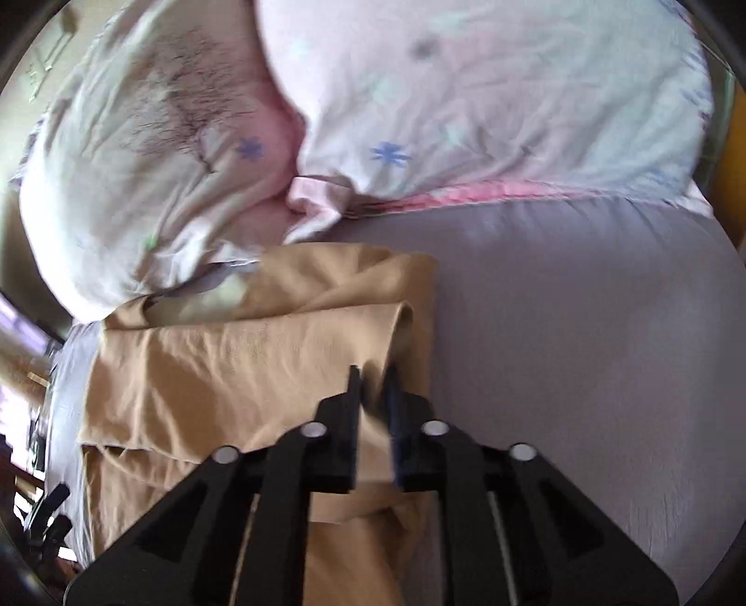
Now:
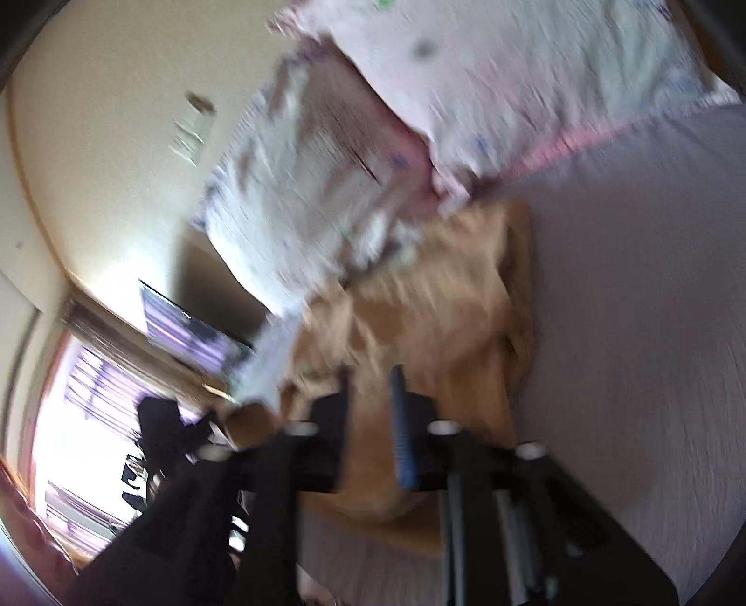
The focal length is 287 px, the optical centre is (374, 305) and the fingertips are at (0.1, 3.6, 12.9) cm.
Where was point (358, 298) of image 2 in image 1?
[156, 351]
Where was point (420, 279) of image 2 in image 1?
[245, 347]
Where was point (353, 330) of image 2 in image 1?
[148, 406]
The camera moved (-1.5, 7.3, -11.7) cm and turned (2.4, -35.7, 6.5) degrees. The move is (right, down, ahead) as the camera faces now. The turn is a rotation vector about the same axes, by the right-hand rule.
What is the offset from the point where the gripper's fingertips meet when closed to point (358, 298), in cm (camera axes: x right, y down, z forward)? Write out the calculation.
Same point in image 1: (156, 351)
Lens distortion: too large to triangulate
Estimated depth ≈ 39.4 cm
Right of the camera = (x − centre x) × depth / focal length = (358 − 374) × 39.4 / 287 = -2.2 cm
Down from the camera = (y − centre y) × depth / focal length = (298 − 305) × 39.4 / 287 = -1.0 cm
From the fingertips = (right, down, depth) − fingertips = (-2.2, -1.0, 39.4) − (0.1, 3.6, 12.9) = (-2.3, -4.6, 26.5) cm
Between the fingers? no
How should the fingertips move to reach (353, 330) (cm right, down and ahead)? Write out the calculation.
Same point in image 1: (148, 406)
Lens distortion: too large to triangulate
Estimated depth ≈ 35.0 cm
Right of the camera = (x − centre x) × depth / focal length = (353 − 374) × 35.0 / 287 = -2.6 cm
Down from the camera = (y − centre y) × depth / focal length = (330 − 305) × 35.0 / 287 = 3.0 cm
From the fingertips = (right, down, depth) − fingertips = (-2.6, 3.0, 35.0) − (0.1, 3.6, 12.9) = (-2.7, -0.6, 22.1) cm
Between the fingers? no
